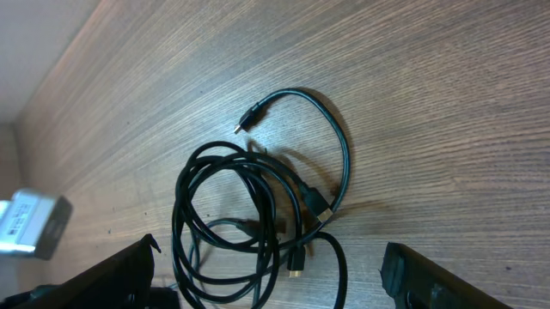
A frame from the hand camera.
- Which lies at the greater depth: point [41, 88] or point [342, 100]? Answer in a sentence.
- Comparing point [342, 100] and point [41, 88], the more distant object is point [41, 88].
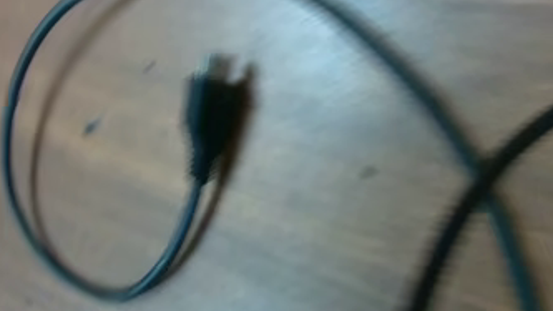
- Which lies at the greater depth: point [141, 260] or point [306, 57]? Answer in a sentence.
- Comparing point [306, 57] and point [141, 260], the more distant object is point [141, 260].
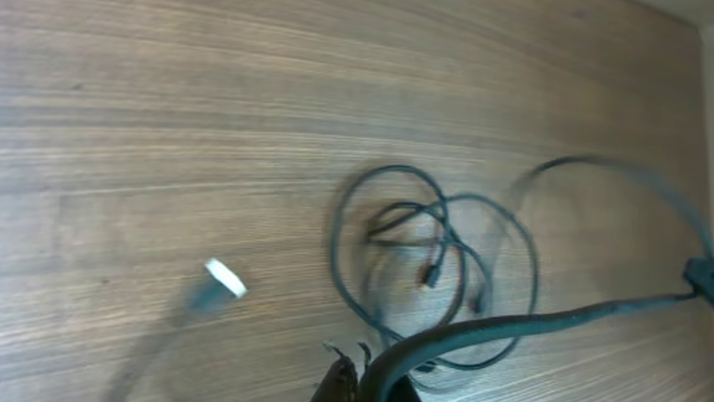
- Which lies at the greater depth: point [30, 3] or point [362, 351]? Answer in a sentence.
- Comparing point [362, 351] and point [30, 3], the more distant object is point [362, 351].
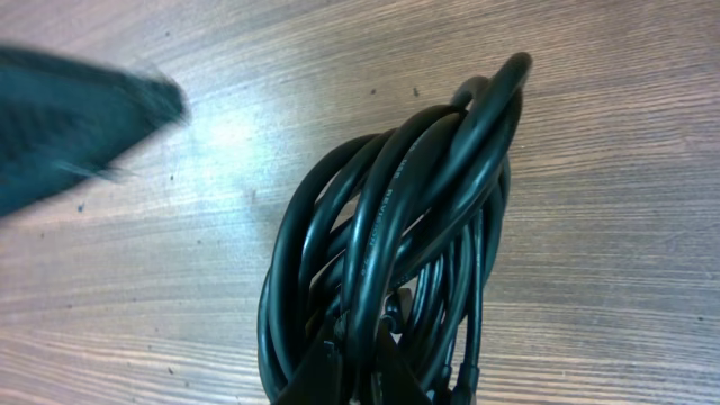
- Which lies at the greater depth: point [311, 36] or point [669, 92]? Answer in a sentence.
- Comparing point [669, 92] and point [311, 36], the more distant object is point [311, 36].
